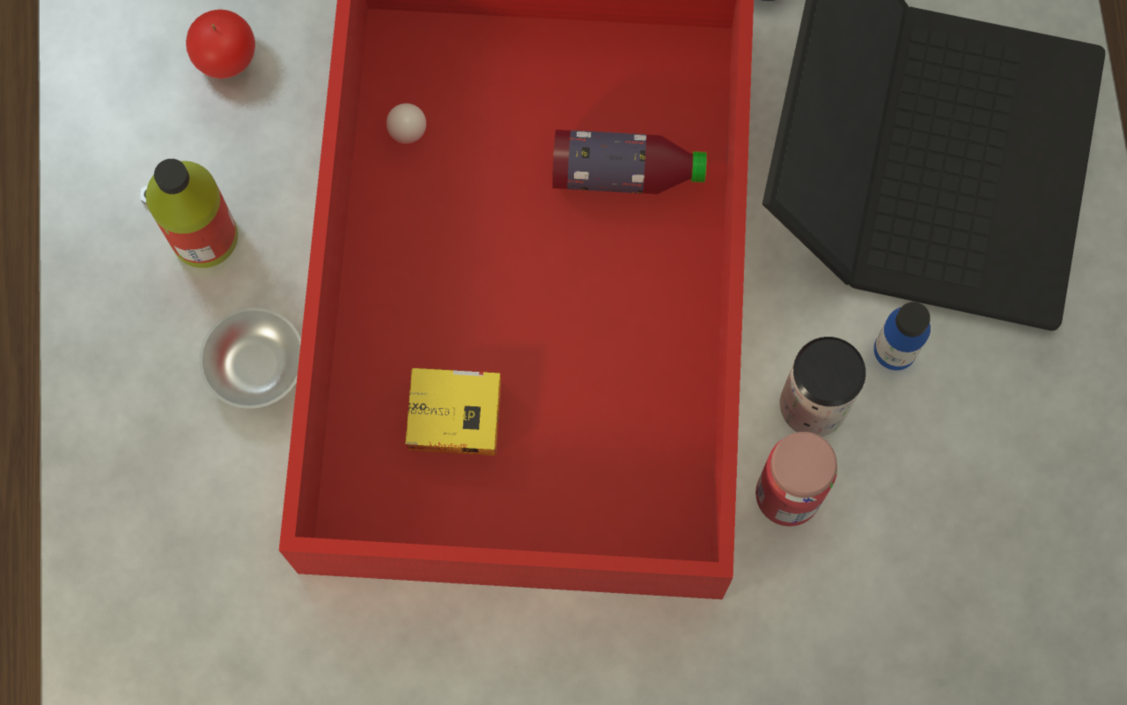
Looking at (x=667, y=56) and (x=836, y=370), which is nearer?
(x=836, y=370)

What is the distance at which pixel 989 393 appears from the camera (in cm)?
180.8

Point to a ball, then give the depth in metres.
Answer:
[406, 123], 1.847 metres

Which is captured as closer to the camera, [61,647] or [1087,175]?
[61,647]

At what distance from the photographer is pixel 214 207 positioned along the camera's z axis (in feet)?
5.732

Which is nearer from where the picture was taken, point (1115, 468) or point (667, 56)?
point (1115, 468)

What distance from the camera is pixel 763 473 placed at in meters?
1.699

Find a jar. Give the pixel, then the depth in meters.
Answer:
(796, 478), 1.647 meters

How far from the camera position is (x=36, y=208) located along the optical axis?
9.151ft

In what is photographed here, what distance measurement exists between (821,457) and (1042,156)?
17.21 inches

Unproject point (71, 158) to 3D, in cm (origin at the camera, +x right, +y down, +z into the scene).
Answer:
(-49.5, -19.5, 188.2)

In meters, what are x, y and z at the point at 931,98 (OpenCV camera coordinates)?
(0.370, -0.256, 1.884)

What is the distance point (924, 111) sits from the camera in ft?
6.164

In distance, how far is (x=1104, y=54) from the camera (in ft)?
6.226

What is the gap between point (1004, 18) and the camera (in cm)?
192.2

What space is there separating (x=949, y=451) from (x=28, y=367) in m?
1.477

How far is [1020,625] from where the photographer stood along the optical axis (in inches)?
68.68

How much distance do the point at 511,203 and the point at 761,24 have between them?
32.2cm

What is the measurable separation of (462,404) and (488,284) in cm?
13.6
